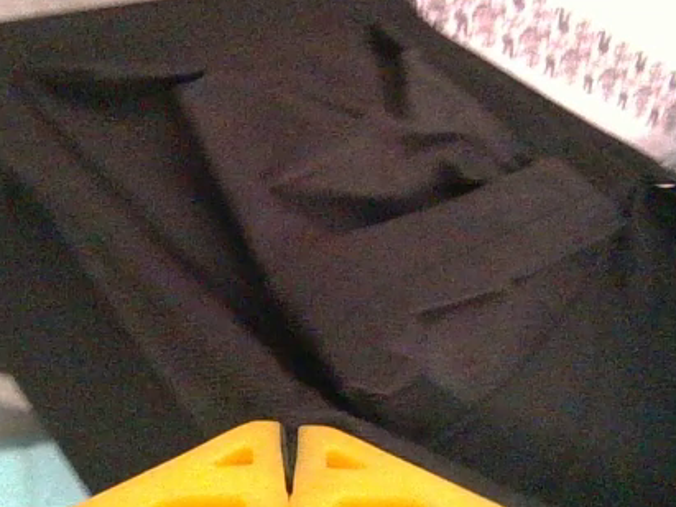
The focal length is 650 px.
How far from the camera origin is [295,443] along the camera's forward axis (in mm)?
85

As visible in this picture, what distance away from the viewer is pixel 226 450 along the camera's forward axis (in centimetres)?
8.2

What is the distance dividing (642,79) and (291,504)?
700mm

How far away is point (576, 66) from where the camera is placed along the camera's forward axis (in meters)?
0.63

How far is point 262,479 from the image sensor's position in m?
0.07

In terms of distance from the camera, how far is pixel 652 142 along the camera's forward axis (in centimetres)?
78.3

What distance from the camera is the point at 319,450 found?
0.275ft

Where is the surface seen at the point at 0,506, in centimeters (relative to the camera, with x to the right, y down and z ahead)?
(-12.7, 9.5, 23.6)

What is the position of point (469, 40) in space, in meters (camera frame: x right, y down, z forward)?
(0.116, -0.189, 0.577)

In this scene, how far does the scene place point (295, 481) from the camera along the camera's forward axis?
0.08m

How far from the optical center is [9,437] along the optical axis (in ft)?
0.89

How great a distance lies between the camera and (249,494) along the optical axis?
7.2 centimetres

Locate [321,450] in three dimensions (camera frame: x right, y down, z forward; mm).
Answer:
(-2, 25, 84)
